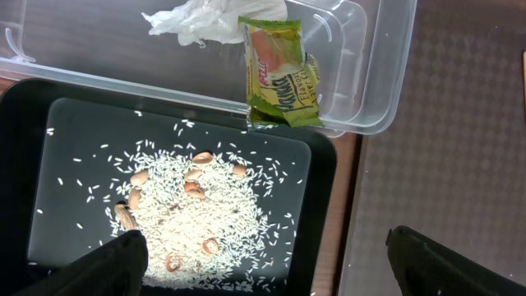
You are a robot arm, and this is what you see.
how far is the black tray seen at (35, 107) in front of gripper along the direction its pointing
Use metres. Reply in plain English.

Approximately 0.142 metres.

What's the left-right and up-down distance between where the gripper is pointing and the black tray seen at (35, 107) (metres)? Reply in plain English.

Slide 0.191 metres left and 0.006 metres up.

